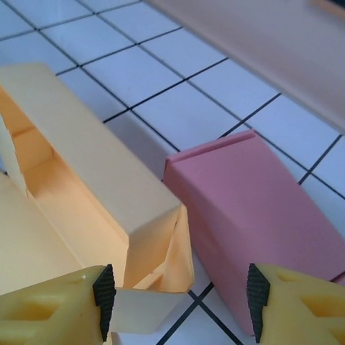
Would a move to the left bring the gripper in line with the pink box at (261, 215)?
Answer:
no
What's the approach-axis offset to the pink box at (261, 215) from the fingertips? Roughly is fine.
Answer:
around 12 cm
